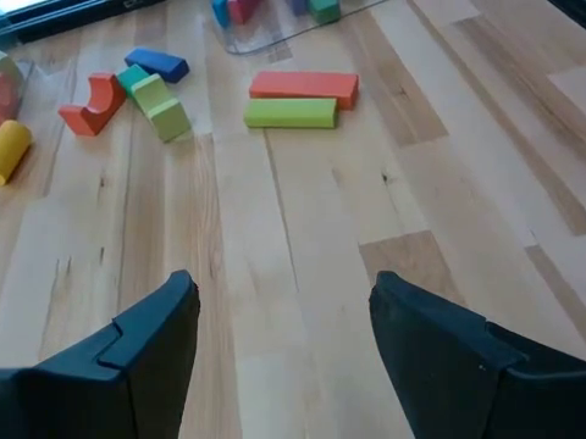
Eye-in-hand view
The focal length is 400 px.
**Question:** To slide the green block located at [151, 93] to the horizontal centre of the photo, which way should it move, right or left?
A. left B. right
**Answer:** B

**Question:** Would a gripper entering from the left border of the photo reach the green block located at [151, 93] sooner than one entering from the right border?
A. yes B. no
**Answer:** A

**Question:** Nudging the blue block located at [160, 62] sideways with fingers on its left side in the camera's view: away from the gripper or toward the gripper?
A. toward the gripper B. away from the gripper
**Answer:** A

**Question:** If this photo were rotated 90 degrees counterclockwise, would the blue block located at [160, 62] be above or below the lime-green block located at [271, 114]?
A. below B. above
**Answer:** A

